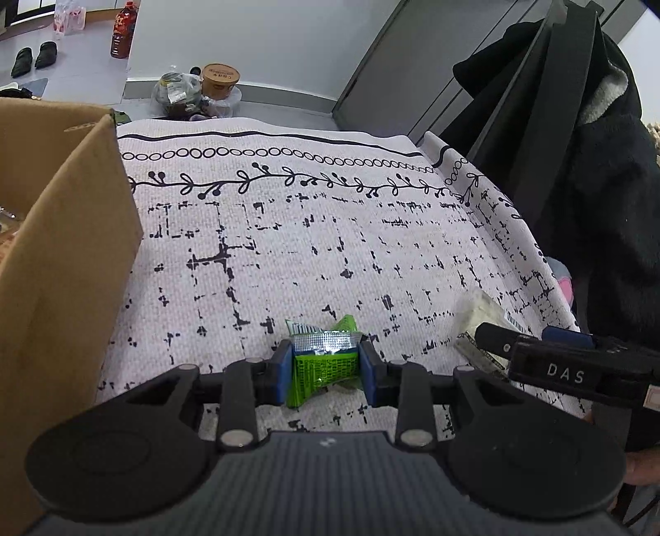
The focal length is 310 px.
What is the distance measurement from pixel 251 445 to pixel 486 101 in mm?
564

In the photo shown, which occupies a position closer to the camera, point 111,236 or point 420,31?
point 111,236

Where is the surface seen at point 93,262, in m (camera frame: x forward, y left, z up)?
(0.091, 0.088, 0.005)

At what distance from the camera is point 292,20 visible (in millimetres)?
832

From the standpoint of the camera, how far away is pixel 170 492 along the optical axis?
0.040 meters

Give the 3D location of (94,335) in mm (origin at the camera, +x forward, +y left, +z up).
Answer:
(97, 95, -25)

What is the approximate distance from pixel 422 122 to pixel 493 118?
0.663 m

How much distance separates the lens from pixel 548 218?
275 mm

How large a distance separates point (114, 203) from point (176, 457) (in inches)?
3.87

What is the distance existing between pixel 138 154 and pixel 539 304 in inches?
15.40

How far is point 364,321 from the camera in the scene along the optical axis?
19.6 cm

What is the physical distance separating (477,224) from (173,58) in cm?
114.1

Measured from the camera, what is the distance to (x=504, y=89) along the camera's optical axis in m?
0.377

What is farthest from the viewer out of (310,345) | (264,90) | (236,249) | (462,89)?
(264,90)

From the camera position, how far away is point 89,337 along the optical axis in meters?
0.092

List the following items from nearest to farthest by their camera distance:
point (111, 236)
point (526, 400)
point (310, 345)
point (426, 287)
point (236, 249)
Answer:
point (526, 400), point (111, 236), point (310, 345), point (236, 249), point (426, 287)

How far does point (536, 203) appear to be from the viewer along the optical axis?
0.265m

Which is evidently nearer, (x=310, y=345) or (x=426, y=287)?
(x=310, y=345)

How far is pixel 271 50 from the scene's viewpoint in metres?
0.930

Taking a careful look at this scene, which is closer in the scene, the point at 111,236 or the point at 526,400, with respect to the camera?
the point at 526,400

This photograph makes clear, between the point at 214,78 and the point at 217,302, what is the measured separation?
3.233 feet

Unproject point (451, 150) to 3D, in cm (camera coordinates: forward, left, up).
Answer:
(34.1, -15.5, 15.6)

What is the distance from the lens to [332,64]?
1071mm
